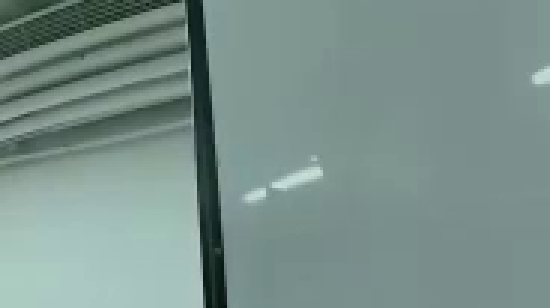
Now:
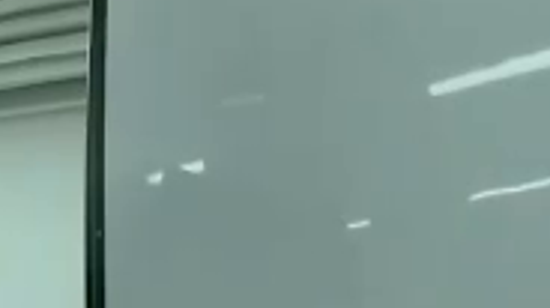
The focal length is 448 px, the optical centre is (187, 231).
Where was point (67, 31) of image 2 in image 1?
[157, 55]
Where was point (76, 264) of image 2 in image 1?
[180, 286]
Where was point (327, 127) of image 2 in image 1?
[467, 111]
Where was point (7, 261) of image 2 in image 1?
[112, 286]
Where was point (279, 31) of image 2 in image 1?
[397, 11]
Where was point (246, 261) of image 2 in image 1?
[388, 273]
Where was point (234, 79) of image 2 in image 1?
[353, 68]
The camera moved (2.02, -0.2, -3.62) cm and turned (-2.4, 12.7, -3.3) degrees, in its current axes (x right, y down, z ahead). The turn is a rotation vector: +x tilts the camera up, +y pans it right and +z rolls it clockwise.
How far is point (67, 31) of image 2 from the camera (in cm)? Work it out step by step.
Same point in image 1: (157, 55)
Lens distortion: too large to triangulate
Depth ≈ 205.2 cm
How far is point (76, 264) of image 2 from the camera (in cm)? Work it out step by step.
Same point in image 1: (180, 286)
Lens distortion: small
With the camera's turn undone = (180, 286) rotated by (2.4, -12.7, 3.3) degrees = (76, 265)
Parallax in y = 265 - 264 = 1 px, too small to triangulate
Depth ≈ 239.1 cm
